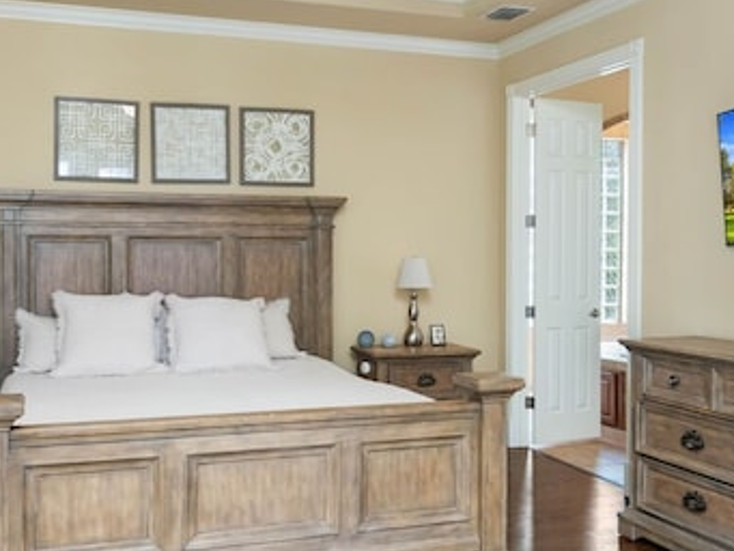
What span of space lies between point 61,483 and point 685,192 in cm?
320

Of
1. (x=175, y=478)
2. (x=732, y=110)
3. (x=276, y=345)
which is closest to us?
(x=175, y=478)

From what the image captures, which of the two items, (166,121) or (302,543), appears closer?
(302,543)

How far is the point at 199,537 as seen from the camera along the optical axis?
301 centimetres

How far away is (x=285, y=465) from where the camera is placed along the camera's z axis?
313 cm

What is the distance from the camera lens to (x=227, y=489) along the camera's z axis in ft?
9.99

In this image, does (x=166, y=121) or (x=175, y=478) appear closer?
(x=175, y=478)

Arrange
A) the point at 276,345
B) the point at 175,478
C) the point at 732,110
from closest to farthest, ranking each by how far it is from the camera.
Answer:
the point at 175,478 < the point at 732,110 < the point at 276,345

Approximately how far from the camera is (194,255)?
16.3ft

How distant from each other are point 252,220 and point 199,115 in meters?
0.73

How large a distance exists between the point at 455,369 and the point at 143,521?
2737 mm

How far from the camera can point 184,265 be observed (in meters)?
4.95

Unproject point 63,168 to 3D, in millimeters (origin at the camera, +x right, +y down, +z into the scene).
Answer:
(-1801, -630, 4803)

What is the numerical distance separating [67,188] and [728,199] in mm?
3535

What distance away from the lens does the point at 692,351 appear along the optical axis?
3560 mm

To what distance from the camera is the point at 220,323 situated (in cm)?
437

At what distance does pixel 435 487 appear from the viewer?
3358mm

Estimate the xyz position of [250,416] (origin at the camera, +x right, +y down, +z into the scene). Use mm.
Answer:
(-436, 524, 3054)

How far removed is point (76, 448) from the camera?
2816 mm

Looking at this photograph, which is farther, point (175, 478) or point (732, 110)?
point (732, 110)

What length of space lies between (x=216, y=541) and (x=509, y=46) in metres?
3.98

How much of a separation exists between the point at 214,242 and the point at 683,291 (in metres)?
2.65

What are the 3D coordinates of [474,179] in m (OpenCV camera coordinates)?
(0.74, -0.67, 5.82)
